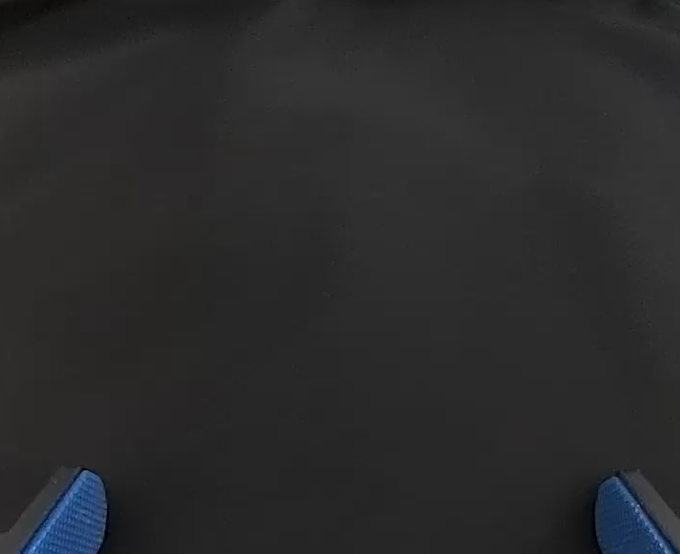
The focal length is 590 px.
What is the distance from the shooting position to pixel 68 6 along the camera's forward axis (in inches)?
7.16

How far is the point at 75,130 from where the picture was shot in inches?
6.04

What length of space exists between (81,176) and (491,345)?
4.38 inches

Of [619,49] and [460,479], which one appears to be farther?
[619,49]

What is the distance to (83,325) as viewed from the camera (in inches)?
4.97

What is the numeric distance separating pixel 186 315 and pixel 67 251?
3.9 centimetres

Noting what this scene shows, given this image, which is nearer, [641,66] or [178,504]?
[178,504]

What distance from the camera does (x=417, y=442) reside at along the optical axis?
10.8cm

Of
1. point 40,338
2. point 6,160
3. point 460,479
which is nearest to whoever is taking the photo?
point 460,479

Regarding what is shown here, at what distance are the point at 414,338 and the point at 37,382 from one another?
0.278 ft

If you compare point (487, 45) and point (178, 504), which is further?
point (487, 45)

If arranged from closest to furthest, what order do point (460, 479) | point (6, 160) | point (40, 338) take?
point (460, 479)
point (40, 338)
point (6, 160)

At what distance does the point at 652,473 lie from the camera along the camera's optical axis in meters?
0.099

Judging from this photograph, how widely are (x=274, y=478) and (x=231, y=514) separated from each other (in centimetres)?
1.1

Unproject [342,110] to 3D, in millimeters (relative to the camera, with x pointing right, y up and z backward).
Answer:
(1, 41, -142)

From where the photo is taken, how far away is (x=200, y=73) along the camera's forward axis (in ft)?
0.507

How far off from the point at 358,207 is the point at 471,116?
38 millimetres

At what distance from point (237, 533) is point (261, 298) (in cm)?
4.9

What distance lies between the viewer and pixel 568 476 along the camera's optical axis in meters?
0.102

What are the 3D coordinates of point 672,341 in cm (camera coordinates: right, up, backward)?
(7.0, -1.3, -10.9)

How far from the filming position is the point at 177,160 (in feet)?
0.469

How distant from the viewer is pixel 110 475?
0.110m

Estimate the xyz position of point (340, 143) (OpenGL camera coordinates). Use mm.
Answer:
(0, 32, -138)
